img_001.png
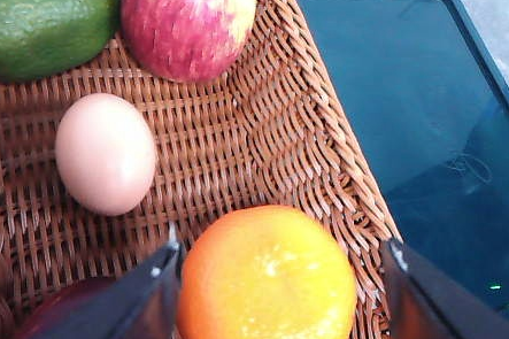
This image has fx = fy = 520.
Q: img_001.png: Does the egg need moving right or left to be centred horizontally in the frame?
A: right
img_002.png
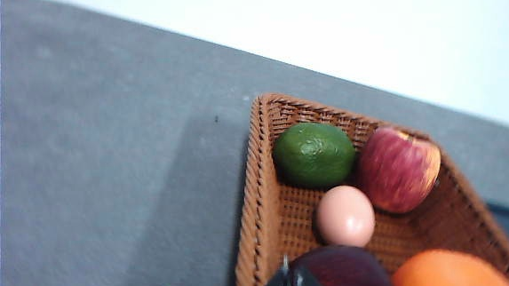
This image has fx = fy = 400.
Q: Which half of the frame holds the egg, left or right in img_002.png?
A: right
